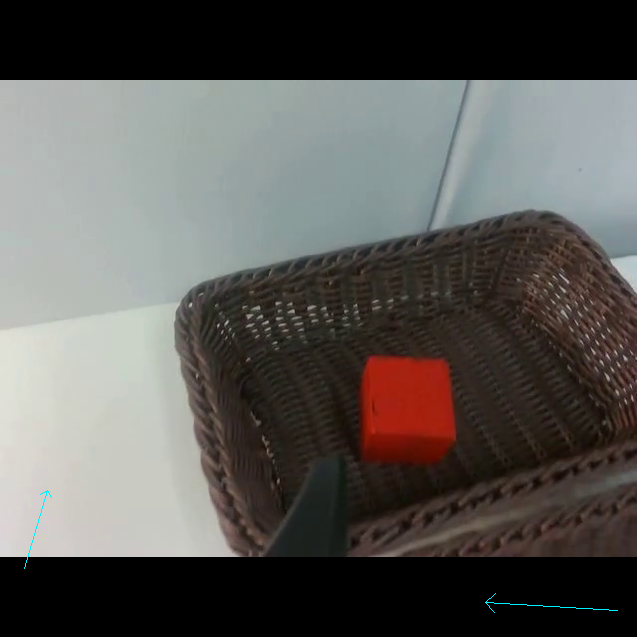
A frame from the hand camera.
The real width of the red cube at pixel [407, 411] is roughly 52 millimetres.
